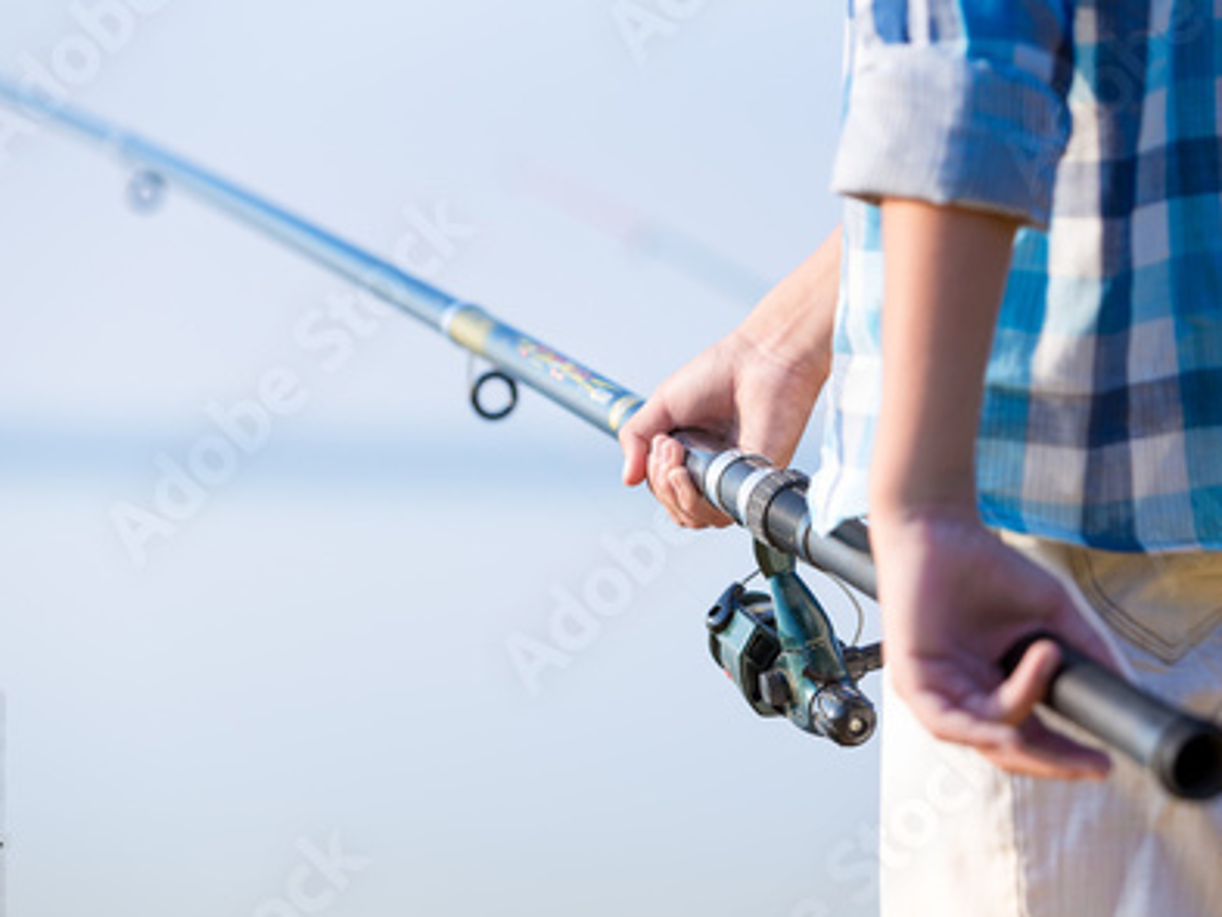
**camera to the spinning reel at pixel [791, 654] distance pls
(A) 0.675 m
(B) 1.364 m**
B

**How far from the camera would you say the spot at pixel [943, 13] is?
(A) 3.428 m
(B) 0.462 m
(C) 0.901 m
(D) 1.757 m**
C

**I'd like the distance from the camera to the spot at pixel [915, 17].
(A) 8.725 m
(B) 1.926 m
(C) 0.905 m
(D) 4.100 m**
C

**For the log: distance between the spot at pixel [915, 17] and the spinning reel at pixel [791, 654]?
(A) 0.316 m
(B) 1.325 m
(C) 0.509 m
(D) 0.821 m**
C

